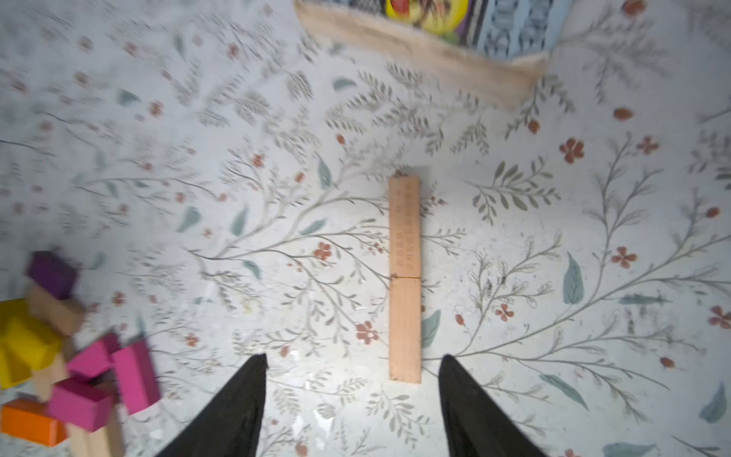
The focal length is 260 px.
A point one quarter of the way from the purple block at 80,405 toward the plain tan block at 404,308 lies on which side of the purple block at 80,405, right or left?
Answer:
right
If a caption for this image read 'the plain tan block at 404,308 is on the left, the purple block at 80,405 is on the right', would the caption contain an error?
Answer:
yes
